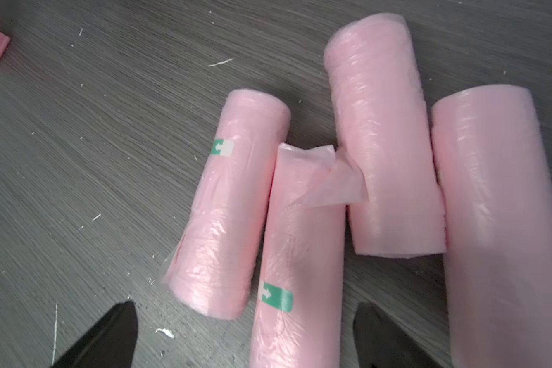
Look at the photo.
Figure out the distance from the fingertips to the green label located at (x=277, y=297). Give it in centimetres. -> The separation between the fingertips and the green label located at (x=277, y=297) measures 6 cm.
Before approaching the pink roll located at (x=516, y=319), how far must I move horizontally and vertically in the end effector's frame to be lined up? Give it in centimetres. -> Aligning the claw with the pink roll located at (x=516, y=319) in the gripper's own frame takes 12 cm right and 3 cm down.
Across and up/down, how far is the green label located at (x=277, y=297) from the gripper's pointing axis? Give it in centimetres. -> The in-plane displacement from the gripper axis to the green label located at (x=277, y=297) amounts to 1 cm right and 4 cm down.
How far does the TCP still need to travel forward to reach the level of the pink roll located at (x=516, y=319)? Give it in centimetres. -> Depth-wise, along the approach, the pink roll located at (x=516, y=319) lies in front of the fingers by 2 cm.
